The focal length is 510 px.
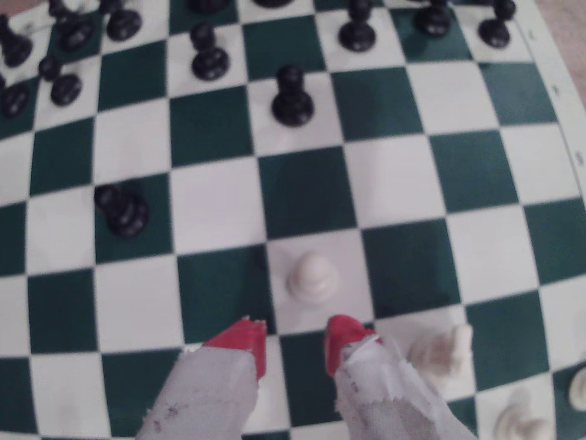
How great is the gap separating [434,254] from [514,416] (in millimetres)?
77

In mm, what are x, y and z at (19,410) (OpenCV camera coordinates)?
(-124, 86, 182)

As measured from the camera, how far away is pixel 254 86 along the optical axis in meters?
0.222

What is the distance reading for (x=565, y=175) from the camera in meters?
0.203

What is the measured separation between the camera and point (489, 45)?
224 mm

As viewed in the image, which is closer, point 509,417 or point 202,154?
point 509,417

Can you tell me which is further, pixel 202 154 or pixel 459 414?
pixel 202 154

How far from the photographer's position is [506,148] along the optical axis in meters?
0.208

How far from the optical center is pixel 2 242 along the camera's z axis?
20.6 cm

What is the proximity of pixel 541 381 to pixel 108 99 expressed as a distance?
0.237m

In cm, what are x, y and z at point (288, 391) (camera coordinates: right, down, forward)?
(-0.2, 6.5, 18.2)

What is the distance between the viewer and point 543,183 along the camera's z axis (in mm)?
202

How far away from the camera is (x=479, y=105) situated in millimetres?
214

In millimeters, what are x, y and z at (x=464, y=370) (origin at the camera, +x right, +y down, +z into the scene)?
(57, 50, 151)

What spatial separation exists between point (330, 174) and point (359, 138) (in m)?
0.021

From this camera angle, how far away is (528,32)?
22.7 cm

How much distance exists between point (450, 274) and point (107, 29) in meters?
0.204

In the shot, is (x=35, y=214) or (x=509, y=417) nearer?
(x=509, y=417)

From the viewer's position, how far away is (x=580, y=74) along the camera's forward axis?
0.220 meters

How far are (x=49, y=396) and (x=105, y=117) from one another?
0.437ft

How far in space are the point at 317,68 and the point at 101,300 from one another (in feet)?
0.463
